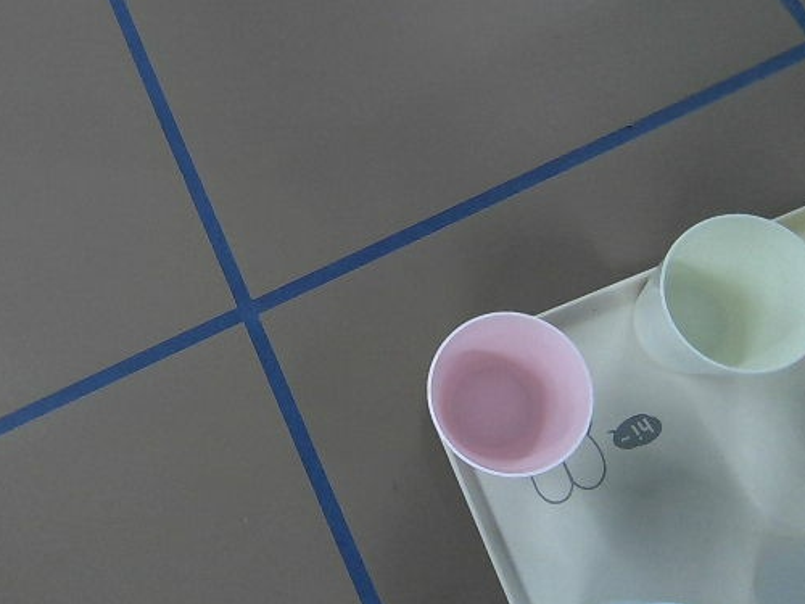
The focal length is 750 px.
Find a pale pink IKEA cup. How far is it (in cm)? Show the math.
Pixel: (507, 379)
Endpoints: (429, 394), (591, 394)
Span in pixels = 591 - 429 = 162 px
Physical span ≈ 8.5 cm
Distance = focal length · physical span / span in pixels = 750 · 8.5 / 162 = 39.4 cm
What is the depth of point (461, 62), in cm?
49.6
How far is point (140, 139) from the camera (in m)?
0.505
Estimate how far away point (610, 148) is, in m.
0.469
